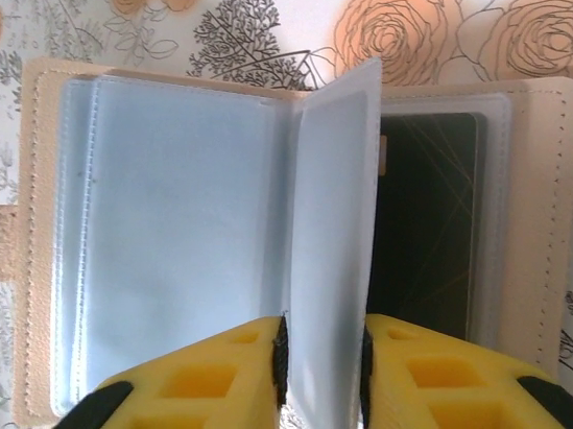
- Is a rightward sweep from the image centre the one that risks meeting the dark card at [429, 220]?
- Yes
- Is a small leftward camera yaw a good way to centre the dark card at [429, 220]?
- No
